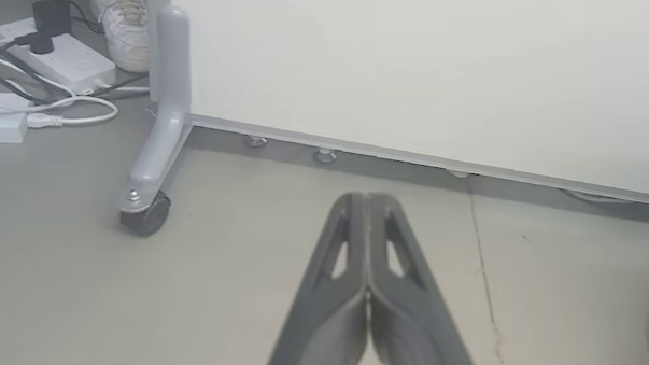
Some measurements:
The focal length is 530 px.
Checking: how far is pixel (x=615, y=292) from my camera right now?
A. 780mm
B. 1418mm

A

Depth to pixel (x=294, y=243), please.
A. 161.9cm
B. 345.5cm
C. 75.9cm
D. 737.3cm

C

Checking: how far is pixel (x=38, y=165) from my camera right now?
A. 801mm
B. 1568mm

A

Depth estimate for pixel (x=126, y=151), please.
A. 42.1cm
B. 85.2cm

B

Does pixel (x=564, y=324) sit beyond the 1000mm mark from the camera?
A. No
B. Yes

A

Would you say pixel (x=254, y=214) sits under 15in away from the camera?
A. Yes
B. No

B

